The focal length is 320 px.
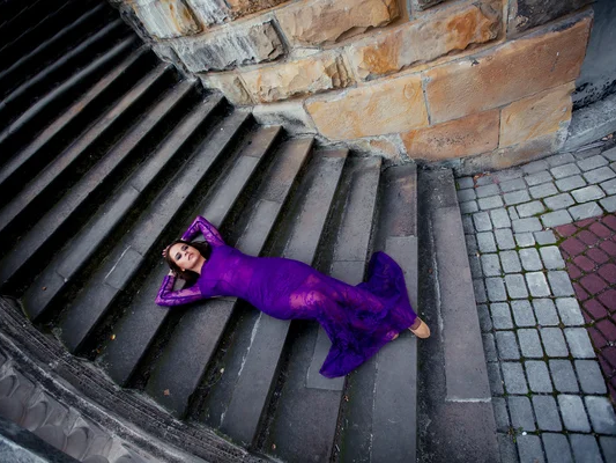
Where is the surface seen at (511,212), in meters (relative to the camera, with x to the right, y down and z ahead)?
(1.98, -0.19, 3.09)

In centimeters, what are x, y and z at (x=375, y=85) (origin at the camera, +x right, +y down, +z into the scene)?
(64, -140, 305)

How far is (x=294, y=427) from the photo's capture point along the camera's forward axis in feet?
6.66

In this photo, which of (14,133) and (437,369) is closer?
(437,369)

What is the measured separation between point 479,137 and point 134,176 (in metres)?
3.48

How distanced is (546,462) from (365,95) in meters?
3.09

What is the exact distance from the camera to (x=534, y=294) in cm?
254

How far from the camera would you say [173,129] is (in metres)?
3.65

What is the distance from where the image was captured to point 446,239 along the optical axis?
2968 millimetres

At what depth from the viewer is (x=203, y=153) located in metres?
3.47

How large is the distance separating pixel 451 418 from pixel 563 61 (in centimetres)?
305

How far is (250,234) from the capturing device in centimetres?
296

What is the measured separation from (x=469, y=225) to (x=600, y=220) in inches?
39.8

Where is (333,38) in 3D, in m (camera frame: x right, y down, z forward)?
(0.23, -1.69, 2.82)

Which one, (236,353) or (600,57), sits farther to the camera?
(600,57)

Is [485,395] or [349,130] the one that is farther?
[349,130]

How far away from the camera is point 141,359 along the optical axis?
2230mm

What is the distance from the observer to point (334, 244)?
297cm

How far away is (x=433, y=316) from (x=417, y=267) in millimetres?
416

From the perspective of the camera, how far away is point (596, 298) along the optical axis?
237 cm

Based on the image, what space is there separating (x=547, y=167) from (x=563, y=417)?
242cm
